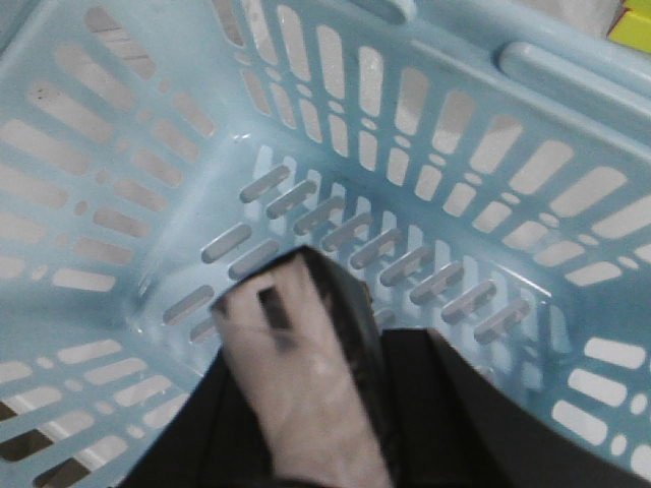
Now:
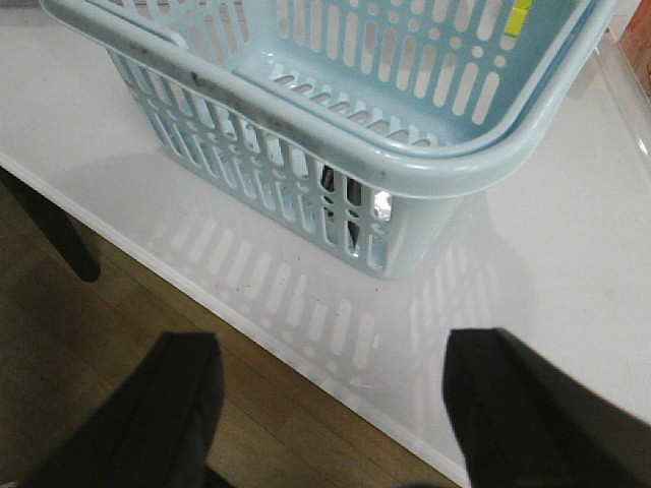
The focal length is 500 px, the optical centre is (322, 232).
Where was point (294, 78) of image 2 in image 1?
[289, 173]
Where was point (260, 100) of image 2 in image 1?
out of view
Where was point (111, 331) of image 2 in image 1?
hidden
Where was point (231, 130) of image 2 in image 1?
hidden
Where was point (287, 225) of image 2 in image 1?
hidden
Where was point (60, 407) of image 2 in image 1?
hidden
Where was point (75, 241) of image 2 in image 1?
hidden
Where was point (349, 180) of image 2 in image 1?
out of view
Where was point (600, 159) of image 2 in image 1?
out of view
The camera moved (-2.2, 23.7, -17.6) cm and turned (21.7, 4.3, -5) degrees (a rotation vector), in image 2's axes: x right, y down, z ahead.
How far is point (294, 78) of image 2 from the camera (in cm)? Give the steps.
Same point in image 1: (289, 173)
Lens distortion: small
Without the rotation = (289, 173) rotated by (-21.7, -4.3, 5) degrees = (246, 361)
Shift in y = 361 − 78 = 283 px
Pixels from centre = 361 − 232 = 129 px
Depth = (focal length × move down − pixels from centre × move ahead) ÷ shift = (500 × 23.7 − 129 × (-17.6)) ÷ 283 = (11850 − (-2270.4)) ÷ 283 = 14120.4 ÷ 283 = 49.9 cm
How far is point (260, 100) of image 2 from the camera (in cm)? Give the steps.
Same point in image 1: out of view, so can't triangulate
Depth by eye ≈ 23.8 cm
